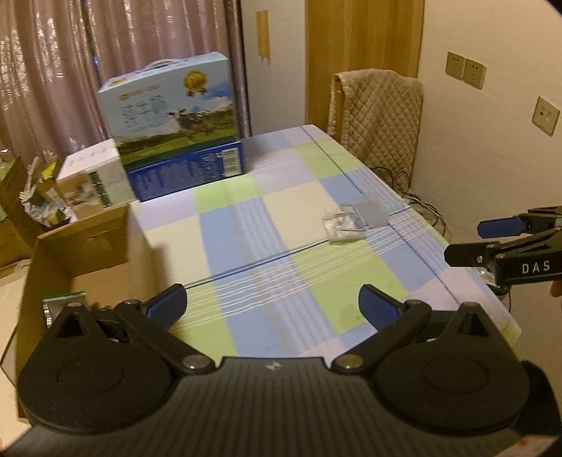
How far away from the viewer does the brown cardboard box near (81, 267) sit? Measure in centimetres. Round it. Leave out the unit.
42

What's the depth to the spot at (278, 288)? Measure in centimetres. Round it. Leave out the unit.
42

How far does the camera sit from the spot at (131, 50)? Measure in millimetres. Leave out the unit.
1055

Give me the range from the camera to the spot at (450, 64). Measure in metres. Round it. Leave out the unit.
0.65

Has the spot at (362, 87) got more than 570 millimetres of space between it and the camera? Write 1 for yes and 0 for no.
1

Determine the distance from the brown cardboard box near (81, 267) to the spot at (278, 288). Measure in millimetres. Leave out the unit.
394

